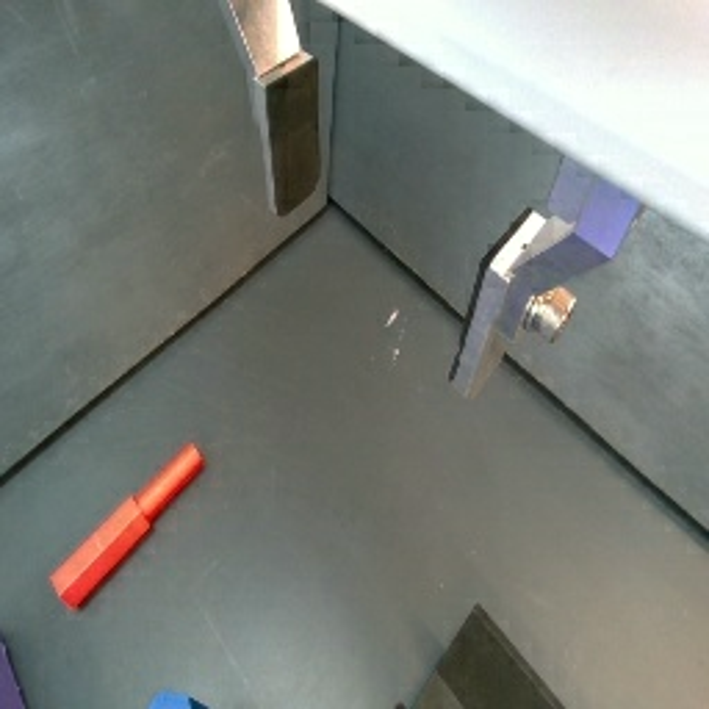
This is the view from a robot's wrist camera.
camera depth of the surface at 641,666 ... 0.254 m
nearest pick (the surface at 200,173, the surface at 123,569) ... the surface at 123,569
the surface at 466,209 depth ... 0.350 m
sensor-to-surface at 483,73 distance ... 0.073 m
